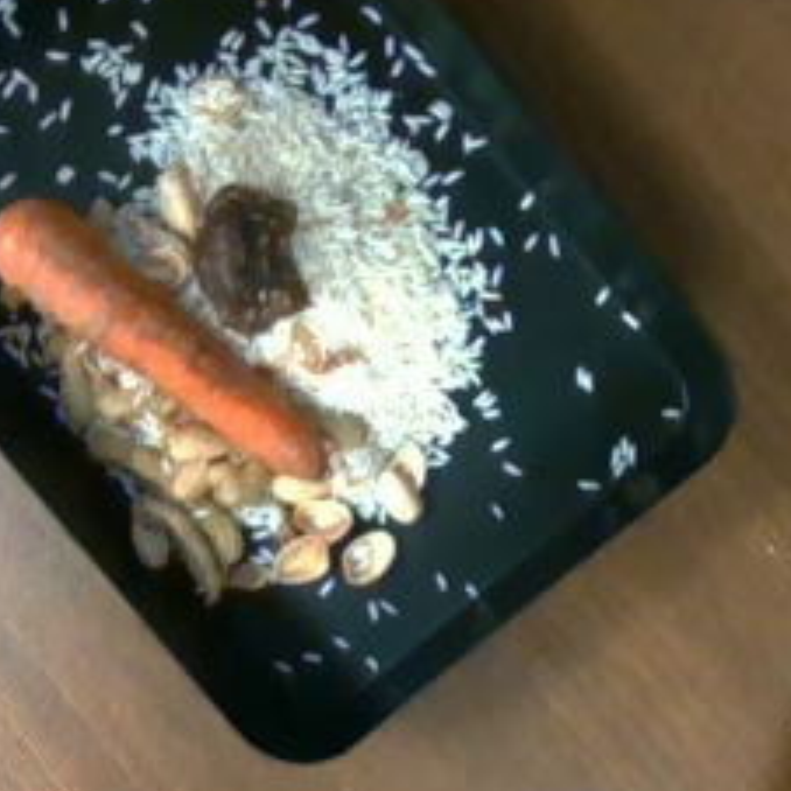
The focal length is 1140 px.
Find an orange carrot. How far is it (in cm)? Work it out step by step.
Location: (57, 264)
Edges: (2, 218), (322, 473)
Size in pixels = sqrt((322 - 2)**2 + (473 - 218)**2) = 409 px
Real size ~ 12.1 cm
Distance = focal length * real size / size in pixels = 1140 * 12.1 / 409 = 33.7 cm
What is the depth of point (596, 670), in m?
0.384
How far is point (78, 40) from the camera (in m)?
0.365
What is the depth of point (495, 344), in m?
0.371
